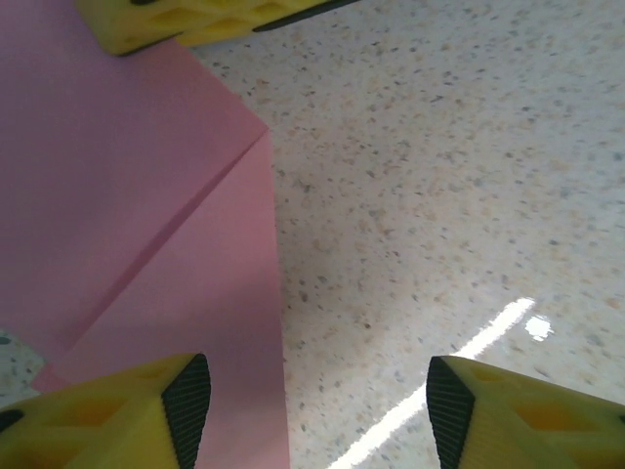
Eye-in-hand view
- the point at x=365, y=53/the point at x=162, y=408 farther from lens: The point at x=365, y=53
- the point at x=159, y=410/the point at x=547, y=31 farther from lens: The point at x=547, y=31
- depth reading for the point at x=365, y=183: 15.3 cm
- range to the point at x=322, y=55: 15.4 cm
